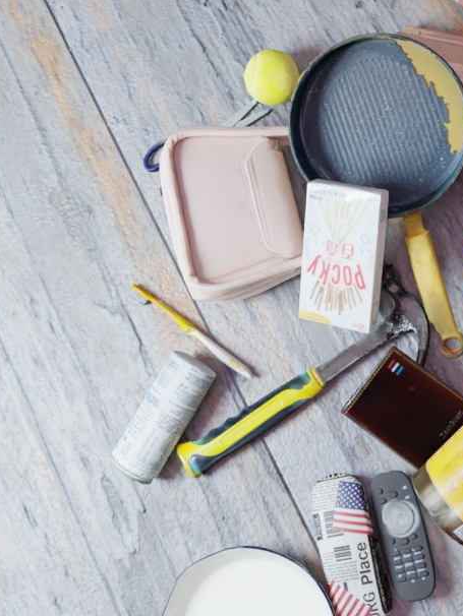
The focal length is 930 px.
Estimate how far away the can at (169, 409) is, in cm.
106.1
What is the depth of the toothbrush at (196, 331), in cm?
109.5
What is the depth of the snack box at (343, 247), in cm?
100.2
